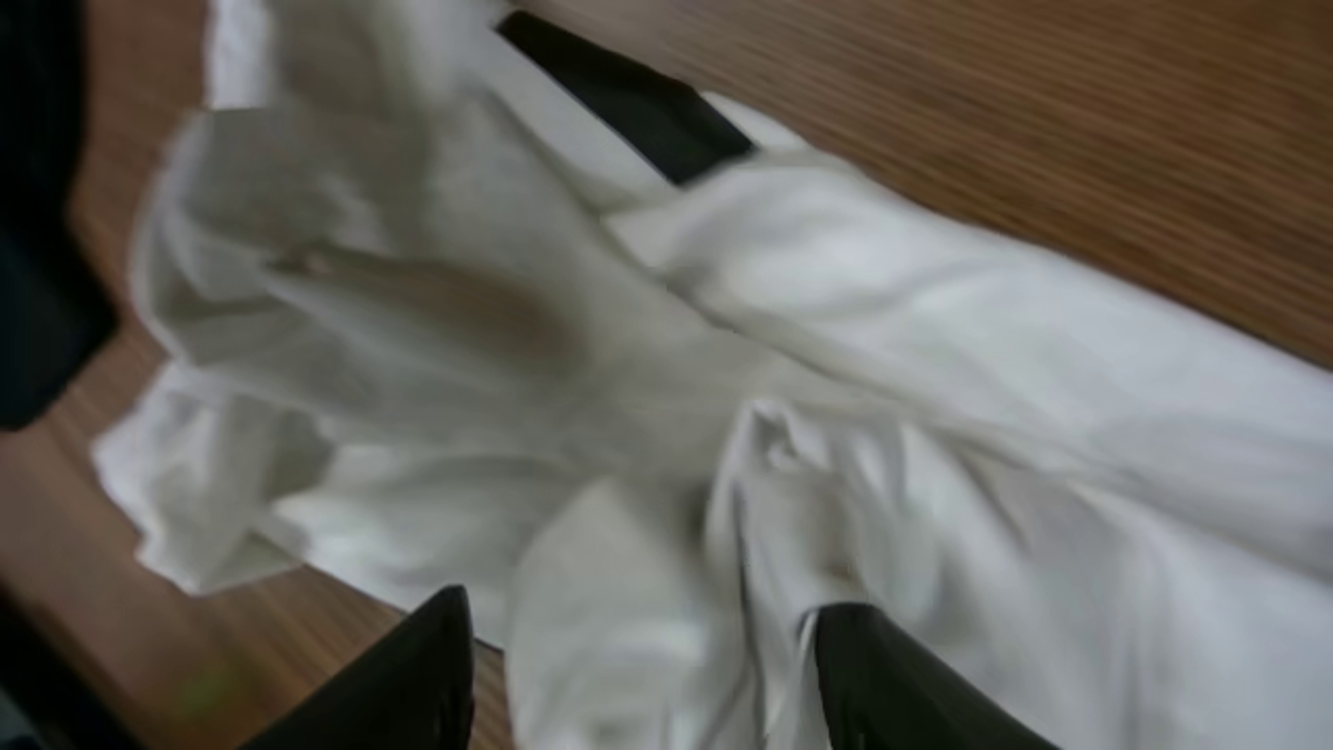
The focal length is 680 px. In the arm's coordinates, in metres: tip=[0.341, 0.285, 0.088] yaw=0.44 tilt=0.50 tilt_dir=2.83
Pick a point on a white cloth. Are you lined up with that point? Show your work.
White cloth: pixel (715, 407)
Going straight down, the gripper lands at: (770, 495)
Offset right in the image ≈ -0.018 m
Offset up in the image ≈ 0.017 m
Image right, in the arm's axes = (cos(yaw), sin(yaw)) = (cos(0.44), sin(0.44)) = (0.905, 0.426)
Image up, in the arm's axes = (-sin(yaw), cos(yaw)) = (-0.426, 0.905)
Move = offset right × image right + offset up × image up = -0.018 × (0.905, 0.426) + 0.017 × (-0.426, 0.905) = (-0.024, 0.008) m
Target = tip + move = (0.341, 0.285) + (-0.024, 0.008) = (0.317, 0.293) m
Distance to move = √((-0.024)² + 0.008²) = 0.025 m
Lined up (within 0.02 m)? 0.025 ≥ 0.02, so no
